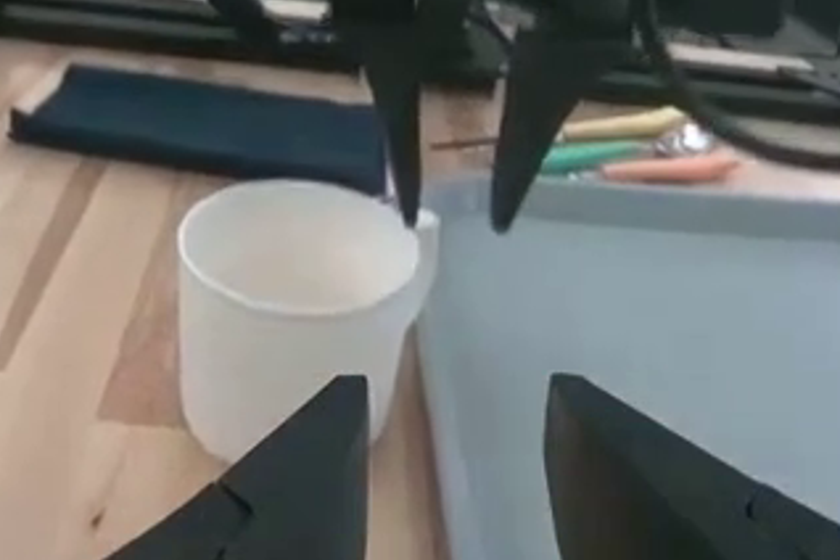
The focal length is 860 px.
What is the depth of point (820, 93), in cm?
73.8
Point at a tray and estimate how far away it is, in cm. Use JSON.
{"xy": [822, 342], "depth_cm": 45.2}
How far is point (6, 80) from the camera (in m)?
0.597
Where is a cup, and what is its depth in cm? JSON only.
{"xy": [305, 262], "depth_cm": 34.6}
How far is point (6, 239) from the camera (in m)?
0.437
